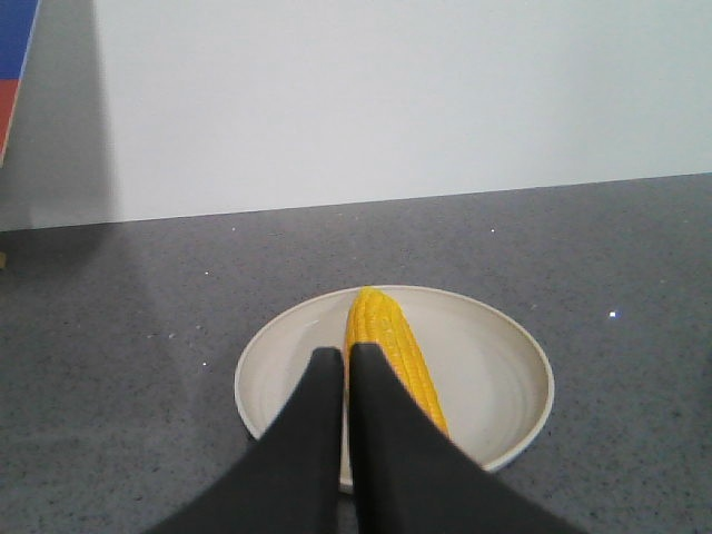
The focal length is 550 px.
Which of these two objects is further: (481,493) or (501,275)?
(501,275)

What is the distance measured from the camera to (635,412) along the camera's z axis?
0.329 m

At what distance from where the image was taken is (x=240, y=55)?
0.613m

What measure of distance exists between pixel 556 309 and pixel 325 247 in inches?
9.11

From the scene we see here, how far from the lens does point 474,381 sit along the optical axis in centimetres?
35.2

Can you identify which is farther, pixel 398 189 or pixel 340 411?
pixel 398 189

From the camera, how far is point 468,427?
0.315 m

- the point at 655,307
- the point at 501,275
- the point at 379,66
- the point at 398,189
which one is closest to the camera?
the point at 655,307

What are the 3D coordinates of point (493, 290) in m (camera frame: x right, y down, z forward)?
(0.128, 0.041, 0.465)

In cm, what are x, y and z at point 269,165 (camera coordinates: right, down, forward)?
(-8.8, -9.5, 66.6)

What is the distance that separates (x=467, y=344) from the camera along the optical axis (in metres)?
0.385

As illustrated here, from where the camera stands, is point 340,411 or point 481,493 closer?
point 481,493

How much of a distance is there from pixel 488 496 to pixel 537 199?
2.044 feet

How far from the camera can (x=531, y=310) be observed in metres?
0.435

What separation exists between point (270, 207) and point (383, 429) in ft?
2.015

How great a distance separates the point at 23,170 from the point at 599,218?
2.138 ft

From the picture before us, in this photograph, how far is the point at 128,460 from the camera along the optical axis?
31.8cm

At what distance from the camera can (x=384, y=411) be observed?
86 mm

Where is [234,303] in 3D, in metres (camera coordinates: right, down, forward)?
(-0.092, 0.052, 0.471)

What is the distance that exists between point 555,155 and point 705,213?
0.173 metres

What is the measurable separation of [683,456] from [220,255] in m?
0.417

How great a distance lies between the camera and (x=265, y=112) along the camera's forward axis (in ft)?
2.103

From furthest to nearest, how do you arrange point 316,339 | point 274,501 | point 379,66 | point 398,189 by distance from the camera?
1. point 398,189
2. point 379,66
3. point 316,339
4. point 274,501
